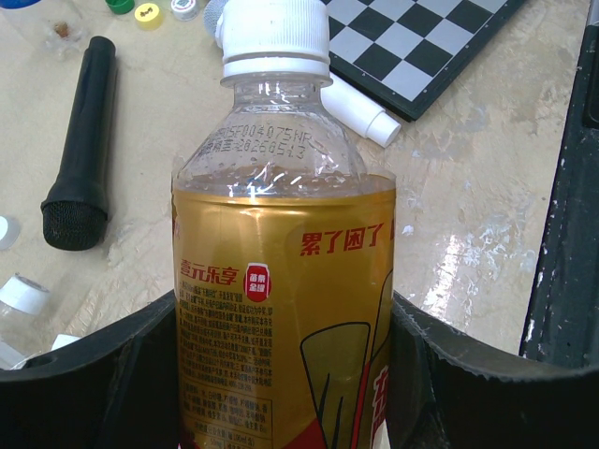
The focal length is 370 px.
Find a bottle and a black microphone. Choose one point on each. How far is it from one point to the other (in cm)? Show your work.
Bottle: at (284, 226), depth ≈ 8.3 cm
Black microphone: at (76, 205), depth ≈ 29.2 cm
Difference across the image ≈ 18.1 cm
Depth difference = 29.2 − 8.3 = 20.9 cm
Total distance = √(difference across the image² + depth difference²) = √(18.1² + 20.9²) = 27.6 cm
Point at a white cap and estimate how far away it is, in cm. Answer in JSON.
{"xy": [21, 294], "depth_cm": 26.0}
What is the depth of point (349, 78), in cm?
35.0
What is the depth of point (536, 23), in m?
0.387
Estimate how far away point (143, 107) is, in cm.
37.6
